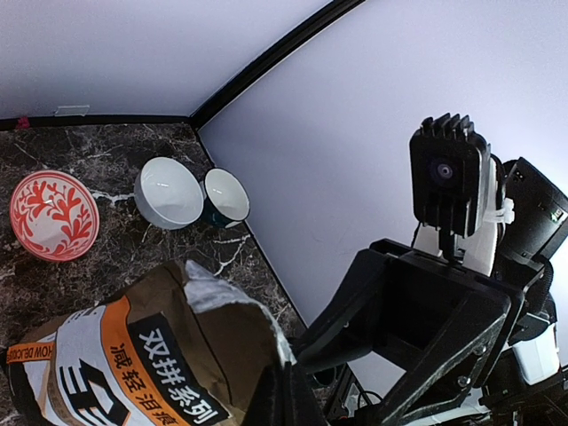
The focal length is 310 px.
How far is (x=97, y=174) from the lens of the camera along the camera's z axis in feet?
1.358

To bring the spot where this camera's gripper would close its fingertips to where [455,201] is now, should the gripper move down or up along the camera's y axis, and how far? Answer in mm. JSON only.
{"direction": "up", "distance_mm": 60}

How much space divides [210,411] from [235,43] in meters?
0.599

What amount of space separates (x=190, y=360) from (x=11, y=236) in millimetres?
333

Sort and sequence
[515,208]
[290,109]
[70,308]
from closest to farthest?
[515,208] < [70,308] < [290,109]

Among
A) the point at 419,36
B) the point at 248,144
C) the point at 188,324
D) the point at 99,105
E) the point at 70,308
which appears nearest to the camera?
the point at 188,324

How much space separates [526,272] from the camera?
183 millimetres

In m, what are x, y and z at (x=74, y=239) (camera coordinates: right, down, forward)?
(-0.250, 0.031, 0.320)

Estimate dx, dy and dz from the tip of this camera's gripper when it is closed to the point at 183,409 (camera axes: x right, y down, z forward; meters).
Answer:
(-0.040, 0.025, 0.009)

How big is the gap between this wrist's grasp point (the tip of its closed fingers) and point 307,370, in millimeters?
48

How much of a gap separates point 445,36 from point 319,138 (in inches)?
13.83

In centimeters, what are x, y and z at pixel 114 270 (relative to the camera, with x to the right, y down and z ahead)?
(-22.2, 7.7, 37.2)

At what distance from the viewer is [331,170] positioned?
2.088 feet

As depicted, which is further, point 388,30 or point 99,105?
point 388,30

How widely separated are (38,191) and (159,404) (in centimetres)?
32.3

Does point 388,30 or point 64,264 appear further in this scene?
point 388,30

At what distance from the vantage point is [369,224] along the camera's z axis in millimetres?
626

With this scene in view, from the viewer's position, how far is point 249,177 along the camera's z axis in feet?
2.365

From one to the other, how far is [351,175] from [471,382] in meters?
0.536

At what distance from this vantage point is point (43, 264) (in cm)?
29.2

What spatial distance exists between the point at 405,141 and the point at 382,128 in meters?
0.054

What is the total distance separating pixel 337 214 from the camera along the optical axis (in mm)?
651

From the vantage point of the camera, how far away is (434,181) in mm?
128

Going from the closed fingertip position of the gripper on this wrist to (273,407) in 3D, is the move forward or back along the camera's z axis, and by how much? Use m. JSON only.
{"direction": "back", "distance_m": 0.027}

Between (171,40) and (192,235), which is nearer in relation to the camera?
(171,40)

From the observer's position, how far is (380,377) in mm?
700

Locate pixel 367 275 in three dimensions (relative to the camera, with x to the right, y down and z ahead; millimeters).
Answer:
(48, 32, 153)
